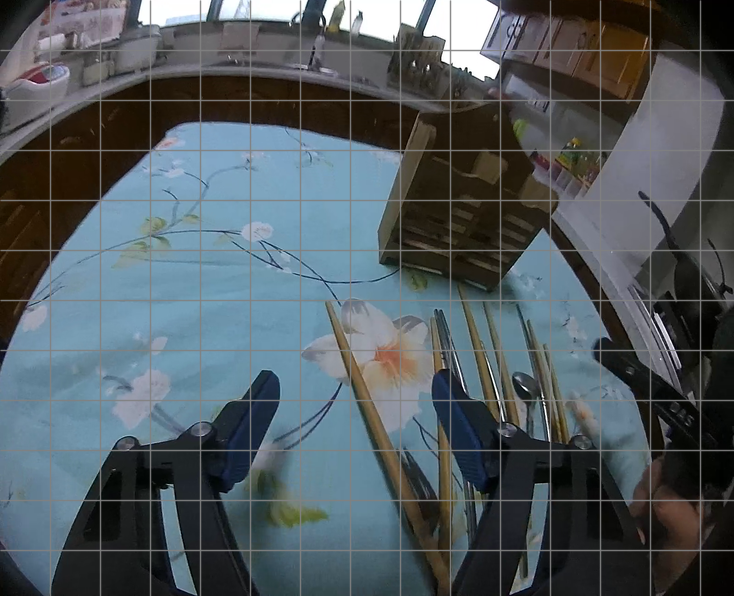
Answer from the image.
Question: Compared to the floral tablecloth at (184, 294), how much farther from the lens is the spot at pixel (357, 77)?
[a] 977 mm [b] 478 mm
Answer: [a] 977 mm

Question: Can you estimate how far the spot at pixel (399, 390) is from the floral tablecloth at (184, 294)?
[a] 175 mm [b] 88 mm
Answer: [a] 175 mm

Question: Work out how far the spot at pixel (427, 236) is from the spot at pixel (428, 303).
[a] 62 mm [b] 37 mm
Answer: [a] 62 mm

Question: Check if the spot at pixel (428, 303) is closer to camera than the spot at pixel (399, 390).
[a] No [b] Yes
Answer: [a] No

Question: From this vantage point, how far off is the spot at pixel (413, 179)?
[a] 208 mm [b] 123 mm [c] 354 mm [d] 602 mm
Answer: [a] 208 mm

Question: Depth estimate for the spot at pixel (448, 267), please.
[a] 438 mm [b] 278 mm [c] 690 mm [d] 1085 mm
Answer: [b] 278 mm

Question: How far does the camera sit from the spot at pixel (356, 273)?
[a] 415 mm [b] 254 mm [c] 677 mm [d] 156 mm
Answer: [b] 254 mm

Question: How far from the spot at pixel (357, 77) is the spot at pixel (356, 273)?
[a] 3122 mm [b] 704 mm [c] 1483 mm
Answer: [c] 1483 mm

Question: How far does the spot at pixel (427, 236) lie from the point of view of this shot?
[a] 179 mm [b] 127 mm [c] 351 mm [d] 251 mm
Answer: [d] 251 mm

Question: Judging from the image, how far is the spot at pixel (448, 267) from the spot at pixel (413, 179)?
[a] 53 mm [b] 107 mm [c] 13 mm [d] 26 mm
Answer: [b] 107 mm

